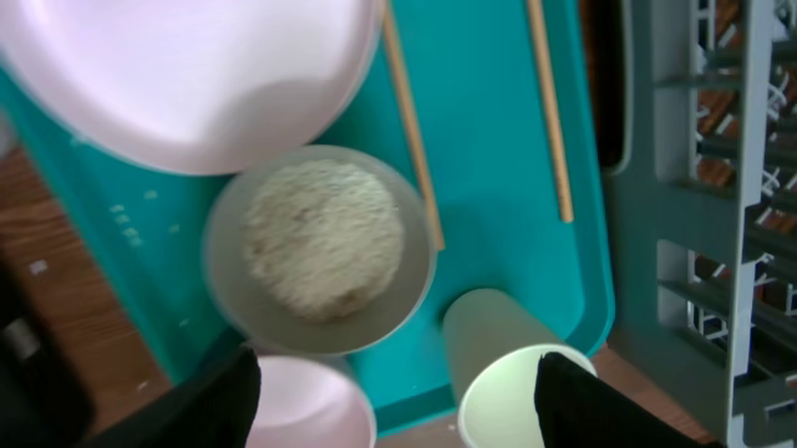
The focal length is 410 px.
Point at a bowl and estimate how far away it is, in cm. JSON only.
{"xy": [278, 330], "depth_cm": 24.5}
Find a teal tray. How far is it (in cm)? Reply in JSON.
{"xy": [137, 207], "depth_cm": 23.9}
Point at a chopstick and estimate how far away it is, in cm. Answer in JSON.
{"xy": [400, 76], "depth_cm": 23.2}
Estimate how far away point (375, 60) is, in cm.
23.0
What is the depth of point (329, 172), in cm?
23.8
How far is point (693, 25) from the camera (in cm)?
18.3
